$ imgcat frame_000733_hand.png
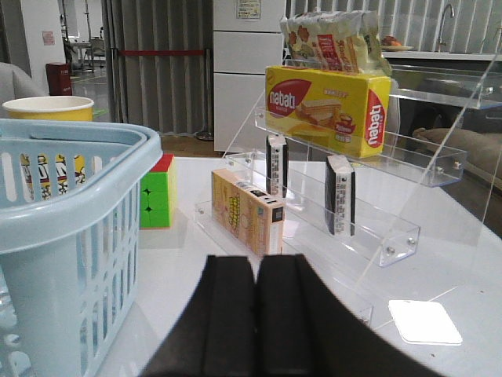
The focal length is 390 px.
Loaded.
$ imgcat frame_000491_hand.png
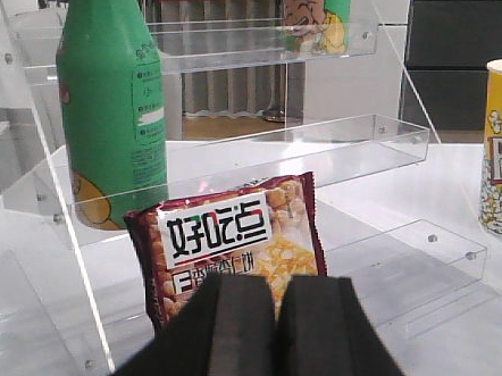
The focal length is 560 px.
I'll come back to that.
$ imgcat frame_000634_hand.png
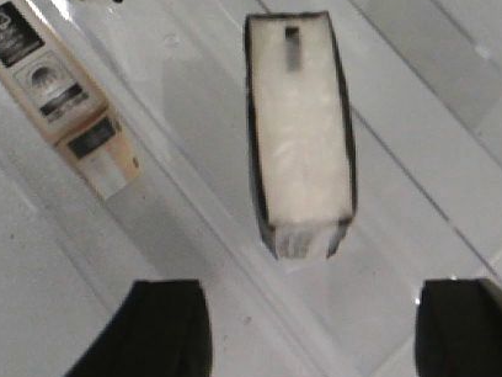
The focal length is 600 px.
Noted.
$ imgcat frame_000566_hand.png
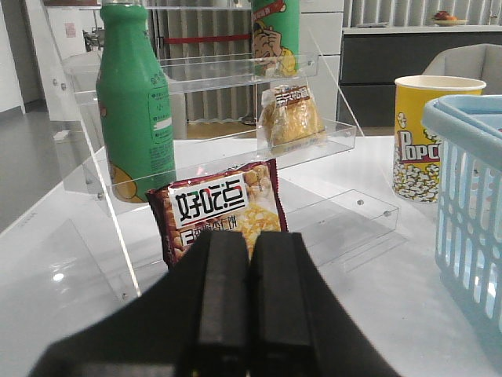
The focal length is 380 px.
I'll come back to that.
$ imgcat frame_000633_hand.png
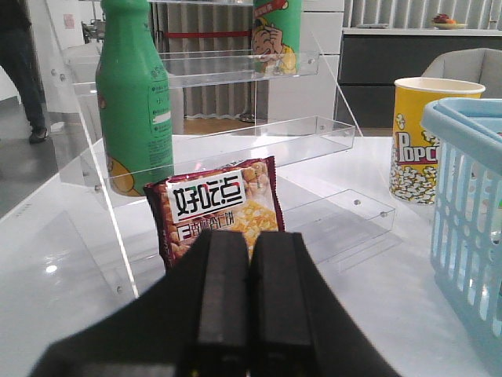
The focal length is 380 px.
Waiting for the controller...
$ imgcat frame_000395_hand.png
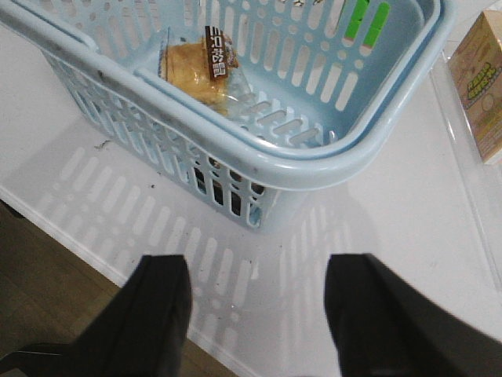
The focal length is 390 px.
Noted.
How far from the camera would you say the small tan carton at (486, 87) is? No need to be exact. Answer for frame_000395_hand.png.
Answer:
43 cm.
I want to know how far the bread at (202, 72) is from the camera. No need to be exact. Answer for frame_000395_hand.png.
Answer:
40 cm.
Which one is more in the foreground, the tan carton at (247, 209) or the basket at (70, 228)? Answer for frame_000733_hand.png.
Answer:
The basket.
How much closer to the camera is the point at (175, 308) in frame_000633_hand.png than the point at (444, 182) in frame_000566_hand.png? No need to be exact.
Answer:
31 cm.
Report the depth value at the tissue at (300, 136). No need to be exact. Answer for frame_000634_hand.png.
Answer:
15 cm.
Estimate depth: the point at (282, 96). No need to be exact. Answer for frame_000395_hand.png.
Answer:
46 cm.
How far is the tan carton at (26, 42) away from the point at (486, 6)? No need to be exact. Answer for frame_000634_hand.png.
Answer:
25 cm.
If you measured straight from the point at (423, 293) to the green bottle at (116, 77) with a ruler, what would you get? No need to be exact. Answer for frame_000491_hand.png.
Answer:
32 cm.
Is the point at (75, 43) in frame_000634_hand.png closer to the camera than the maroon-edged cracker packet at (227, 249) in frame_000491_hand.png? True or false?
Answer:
True.
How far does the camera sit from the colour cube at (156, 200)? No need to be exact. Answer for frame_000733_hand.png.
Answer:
57 cm.
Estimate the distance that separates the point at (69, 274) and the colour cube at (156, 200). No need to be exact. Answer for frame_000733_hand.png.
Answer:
33 cm.
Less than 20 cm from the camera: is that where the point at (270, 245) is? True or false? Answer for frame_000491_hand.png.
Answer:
False.
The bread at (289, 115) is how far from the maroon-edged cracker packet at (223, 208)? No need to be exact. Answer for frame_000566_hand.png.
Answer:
17 cm.
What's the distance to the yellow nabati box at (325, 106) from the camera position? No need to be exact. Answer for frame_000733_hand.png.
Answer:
48 cm.
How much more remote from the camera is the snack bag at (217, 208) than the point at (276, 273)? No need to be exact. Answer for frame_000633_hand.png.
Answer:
28 cm.
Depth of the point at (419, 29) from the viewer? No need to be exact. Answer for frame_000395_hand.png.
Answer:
28 cm.
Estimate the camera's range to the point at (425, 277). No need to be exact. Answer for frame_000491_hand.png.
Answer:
52 cm.
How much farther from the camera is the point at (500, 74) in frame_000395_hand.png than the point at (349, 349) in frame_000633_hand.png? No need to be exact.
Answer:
34 cm.
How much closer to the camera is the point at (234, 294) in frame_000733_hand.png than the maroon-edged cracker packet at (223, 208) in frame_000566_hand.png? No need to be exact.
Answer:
28 cm.
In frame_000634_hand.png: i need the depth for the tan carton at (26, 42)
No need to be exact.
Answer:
22 cm.
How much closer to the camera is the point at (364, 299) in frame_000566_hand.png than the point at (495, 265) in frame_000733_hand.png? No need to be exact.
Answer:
12 cm.
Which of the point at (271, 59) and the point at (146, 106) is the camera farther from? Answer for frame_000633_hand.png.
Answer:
The point at (271, 59).
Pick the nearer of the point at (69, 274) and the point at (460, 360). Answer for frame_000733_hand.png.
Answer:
The point at (69, 274).
